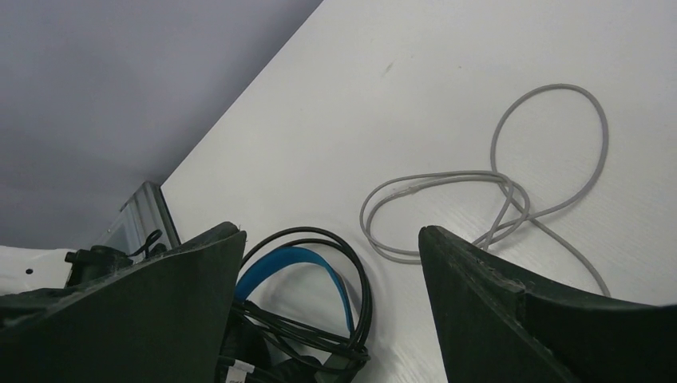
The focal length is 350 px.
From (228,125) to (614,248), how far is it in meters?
0.60

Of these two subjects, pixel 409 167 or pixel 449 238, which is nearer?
pixel 449 238

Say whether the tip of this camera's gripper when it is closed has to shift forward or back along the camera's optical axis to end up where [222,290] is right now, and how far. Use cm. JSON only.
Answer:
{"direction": "back", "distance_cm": 2.6}

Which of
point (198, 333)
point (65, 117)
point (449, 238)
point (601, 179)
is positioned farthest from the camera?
point (65, 117)

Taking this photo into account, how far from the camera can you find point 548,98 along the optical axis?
354mm

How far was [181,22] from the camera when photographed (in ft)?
1.96

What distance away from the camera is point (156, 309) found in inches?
3.12

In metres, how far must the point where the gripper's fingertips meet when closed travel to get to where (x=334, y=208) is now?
0.29

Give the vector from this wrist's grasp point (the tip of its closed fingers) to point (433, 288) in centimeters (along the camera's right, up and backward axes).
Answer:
(3.9, -1.9, 2.0)

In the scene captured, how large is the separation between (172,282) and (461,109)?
0.39 meters

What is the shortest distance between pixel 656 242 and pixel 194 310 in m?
0.33

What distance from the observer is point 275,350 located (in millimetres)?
394

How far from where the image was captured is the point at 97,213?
70.9cm

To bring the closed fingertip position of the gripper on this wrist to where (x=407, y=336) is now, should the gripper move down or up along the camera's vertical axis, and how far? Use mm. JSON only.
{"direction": "down", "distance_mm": 123}

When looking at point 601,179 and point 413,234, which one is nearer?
point 601,179

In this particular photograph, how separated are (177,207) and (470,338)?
0.63 metres

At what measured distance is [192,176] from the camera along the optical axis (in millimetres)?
650

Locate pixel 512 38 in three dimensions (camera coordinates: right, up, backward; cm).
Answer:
(21.0, 18.0, -40.7)

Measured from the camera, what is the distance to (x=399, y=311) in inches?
13.60

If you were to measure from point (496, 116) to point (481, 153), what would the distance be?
0.156 feet

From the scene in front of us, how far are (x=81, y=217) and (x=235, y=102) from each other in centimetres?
39.4

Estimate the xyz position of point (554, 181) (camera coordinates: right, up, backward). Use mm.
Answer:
(204, 8, -319)

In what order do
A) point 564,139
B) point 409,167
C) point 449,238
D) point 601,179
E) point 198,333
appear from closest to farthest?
point 198,333 < point 449,238 < point 601,179 < point 564,139 < point 409,167

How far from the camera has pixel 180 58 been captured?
630 mm

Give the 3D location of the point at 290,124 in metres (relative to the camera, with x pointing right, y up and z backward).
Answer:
(-0.072, 0.107, -0.558)

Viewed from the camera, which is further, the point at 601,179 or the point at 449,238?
the point at 601,179

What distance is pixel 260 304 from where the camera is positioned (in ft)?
1.44
